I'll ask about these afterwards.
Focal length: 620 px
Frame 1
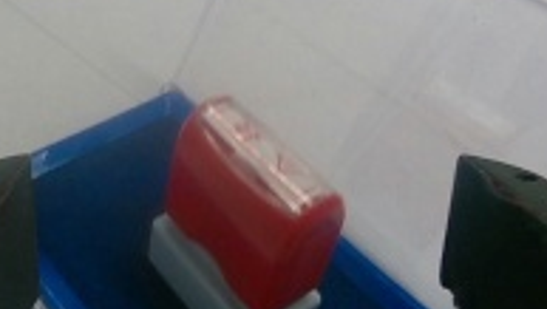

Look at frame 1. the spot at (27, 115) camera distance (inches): 9
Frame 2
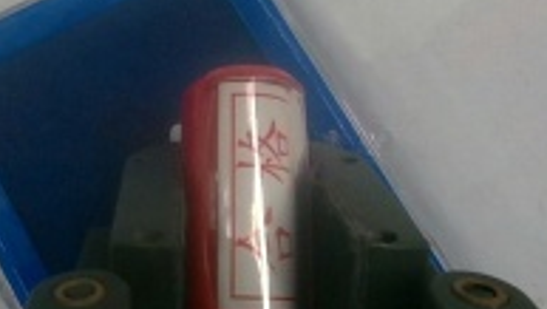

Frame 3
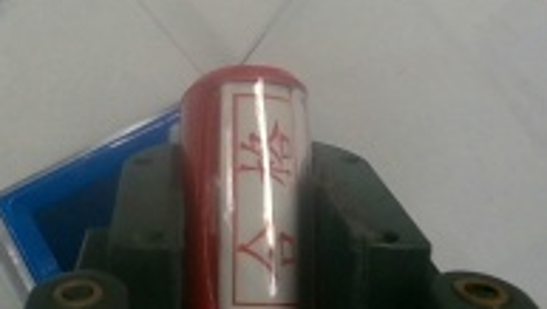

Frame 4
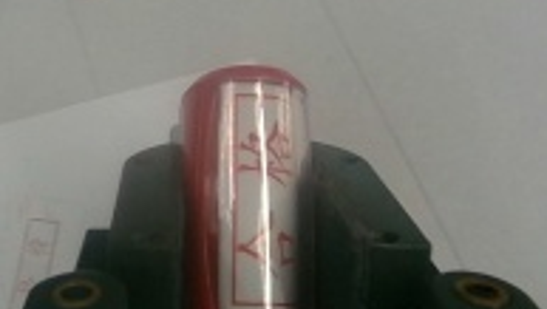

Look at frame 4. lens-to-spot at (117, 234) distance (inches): 3
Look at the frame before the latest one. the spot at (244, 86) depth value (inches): 4
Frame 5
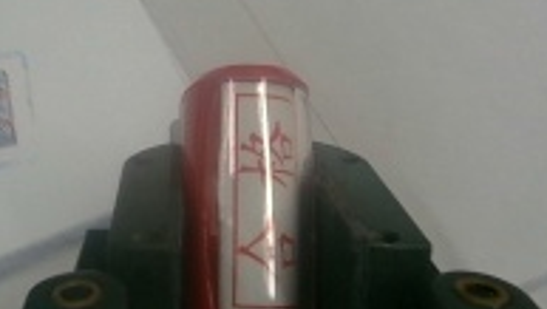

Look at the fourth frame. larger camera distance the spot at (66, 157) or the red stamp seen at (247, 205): spot at (66, 157)
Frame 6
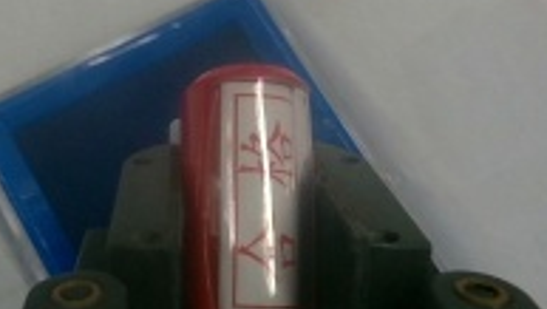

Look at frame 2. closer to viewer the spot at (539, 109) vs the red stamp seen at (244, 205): red stamp seen at (244, 205)
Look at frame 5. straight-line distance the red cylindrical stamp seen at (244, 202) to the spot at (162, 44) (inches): 6
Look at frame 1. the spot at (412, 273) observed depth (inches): 8
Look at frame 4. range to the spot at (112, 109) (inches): 8
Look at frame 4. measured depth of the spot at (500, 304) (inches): 3
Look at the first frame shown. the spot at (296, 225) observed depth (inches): 5
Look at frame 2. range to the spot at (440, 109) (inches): 7
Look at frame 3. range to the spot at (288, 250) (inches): 4
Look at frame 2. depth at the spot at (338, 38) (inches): 7
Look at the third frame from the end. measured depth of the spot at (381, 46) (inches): 9
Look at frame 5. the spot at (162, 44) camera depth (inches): 9
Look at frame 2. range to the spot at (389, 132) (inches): 6
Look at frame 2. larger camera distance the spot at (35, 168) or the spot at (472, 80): spot at (472, 80)
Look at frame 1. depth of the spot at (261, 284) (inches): 6
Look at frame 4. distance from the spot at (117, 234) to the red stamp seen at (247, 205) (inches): 1
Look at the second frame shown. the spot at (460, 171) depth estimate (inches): 7
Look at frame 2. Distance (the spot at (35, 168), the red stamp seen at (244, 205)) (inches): 2
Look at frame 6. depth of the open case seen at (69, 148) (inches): 6
